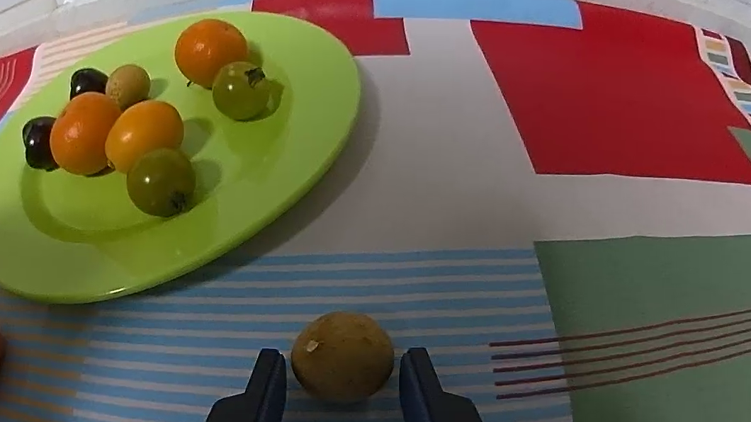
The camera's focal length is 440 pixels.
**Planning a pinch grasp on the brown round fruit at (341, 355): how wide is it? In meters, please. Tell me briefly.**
The width across the brown round fruit at (341, 355) works out to 0.028 meters.

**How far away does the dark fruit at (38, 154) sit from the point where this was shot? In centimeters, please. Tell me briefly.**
Looking through the camera, the dark fruit at (38, 154) is about 18.4 centimeters away.

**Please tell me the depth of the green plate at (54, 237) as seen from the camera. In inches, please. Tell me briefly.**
The range from the camera to the green plate at (54, 237) is 6.4 inches.

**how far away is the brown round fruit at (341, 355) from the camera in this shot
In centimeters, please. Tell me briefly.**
The camera is separated from the brown round fruit at (341, 355) by 11.1 centimeters.

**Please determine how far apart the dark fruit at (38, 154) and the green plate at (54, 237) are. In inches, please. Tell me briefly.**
From the dark fruit at (38, 154) to the green plate at (54, 237) it is 2.3 inches.

